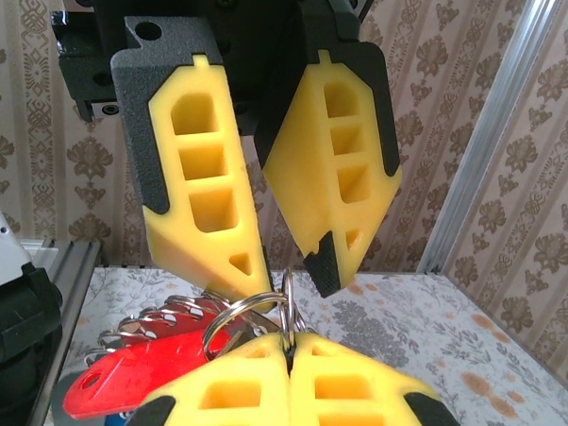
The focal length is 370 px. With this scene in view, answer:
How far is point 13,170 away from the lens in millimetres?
575

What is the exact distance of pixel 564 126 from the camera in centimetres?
63.4

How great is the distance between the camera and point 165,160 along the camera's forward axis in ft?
0.276

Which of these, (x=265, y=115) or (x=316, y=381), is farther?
(x=265, y=115)

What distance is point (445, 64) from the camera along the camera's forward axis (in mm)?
687

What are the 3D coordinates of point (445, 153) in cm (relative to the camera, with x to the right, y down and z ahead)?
(34.3, -12.6, 77.7)

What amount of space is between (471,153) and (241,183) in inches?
31.79

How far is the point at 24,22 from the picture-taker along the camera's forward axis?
1.628ft

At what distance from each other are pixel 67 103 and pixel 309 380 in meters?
0.623

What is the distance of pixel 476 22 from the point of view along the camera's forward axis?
0.666m

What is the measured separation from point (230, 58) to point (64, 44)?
4.8cm

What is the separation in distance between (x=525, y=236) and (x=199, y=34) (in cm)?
76.8

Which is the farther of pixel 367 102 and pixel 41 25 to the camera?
pixel 41 25

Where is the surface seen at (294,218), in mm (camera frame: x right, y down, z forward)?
(4, 2, 125)

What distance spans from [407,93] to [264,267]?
69.0 centimetres

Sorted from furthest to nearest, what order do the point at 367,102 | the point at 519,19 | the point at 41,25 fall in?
1. the point at 519,19
2. the point at 41,25
3. the point at 367,102

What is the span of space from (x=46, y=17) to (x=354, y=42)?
56.9 centimetres

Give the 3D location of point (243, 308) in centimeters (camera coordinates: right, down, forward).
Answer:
(-1.0, 2.3, 8.9)

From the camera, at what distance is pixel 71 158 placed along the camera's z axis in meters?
0.590

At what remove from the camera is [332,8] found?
10.5 cm

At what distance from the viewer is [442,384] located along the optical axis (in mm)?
516

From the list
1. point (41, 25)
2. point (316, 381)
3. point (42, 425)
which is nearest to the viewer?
point (316, 381)

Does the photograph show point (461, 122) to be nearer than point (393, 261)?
Yes
